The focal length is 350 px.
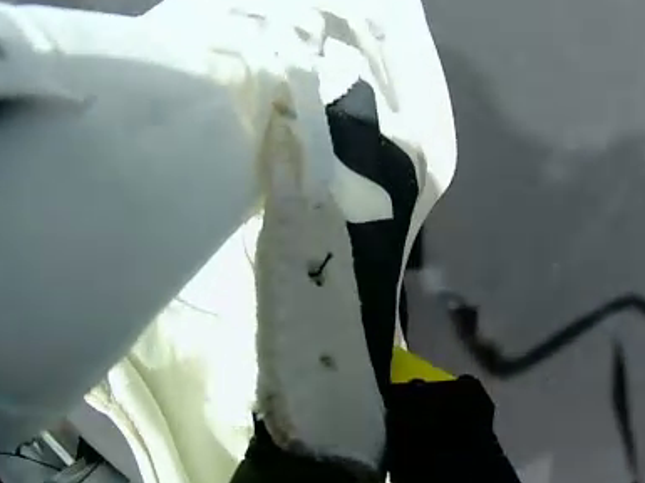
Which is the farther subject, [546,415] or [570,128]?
[546,415]

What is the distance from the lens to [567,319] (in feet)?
0.65

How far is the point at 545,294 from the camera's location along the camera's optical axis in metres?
0.20

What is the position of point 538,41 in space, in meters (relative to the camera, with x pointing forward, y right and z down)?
(0.179, 0.142, -0.135)

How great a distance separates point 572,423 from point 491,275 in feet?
0.51

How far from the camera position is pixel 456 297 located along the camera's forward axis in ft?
0.68

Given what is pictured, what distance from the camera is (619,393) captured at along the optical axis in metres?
0.19

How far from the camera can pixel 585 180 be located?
0.608 ft

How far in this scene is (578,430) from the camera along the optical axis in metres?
0.20

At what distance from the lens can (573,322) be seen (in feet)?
0.65

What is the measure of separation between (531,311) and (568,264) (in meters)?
0.04

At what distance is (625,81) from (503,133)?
0.12 metres

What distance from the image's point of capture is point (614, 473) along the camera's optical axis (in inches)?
7.86

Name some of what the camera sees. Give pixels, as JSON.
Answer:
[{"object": "sneaker", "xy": [349, 32]}]

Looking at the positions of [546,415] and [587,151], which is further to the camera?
[546,415]

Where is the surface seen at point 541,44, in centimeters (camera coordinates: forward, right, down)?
(17.9, 14.5, -13.3)

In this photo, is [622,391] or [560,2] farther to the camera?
[622,391]

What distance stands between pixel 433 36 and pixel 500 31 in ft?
0.16
